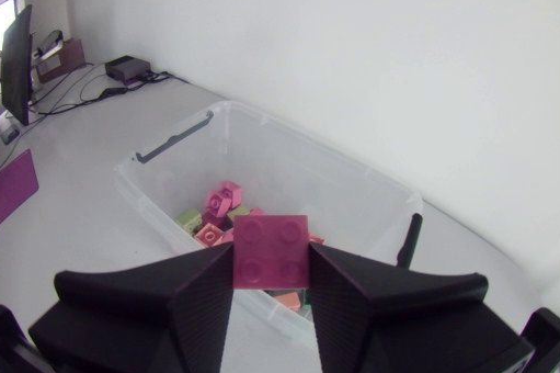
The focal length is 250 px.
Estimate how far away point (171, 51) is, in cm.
73.3
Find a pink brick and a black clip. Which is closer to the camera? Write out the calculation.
Pink brick: pixel (271, 251), depth ~ 9.8 cm
Black clip: pixel (407, 240), depth ~ 18.7 cm
Comparison: 9.8 < 18.7
Answer: pink brick
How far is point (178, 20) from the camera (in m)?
0.63
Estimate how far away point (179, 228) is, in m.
0.18
